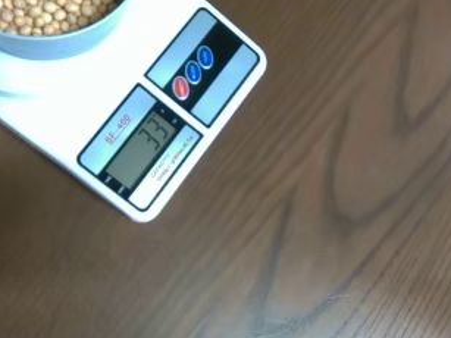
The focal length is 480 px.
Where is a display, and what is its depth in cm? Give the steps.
Pixel: (152, 135)
Opposite edges: (117, 181), (164, 120)
Apparent span = √((164 - 117)² + (181 - 120)²) = 77 px
Physical span ≈ 5.1 cm
Distance from the camera = focal length × physical span / apparent span = 480 × 5.1 / 77 = 31.8 cm
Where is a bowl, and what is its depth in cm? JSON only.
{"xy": [60, 46], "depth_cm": 26.2}
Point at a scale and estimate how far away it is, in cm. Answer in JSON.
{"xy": [122, 109], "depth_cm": 30.9}
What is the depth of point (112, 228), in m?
0.32
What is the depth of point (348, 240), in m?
0.34
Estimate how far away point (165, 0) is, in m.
0.32
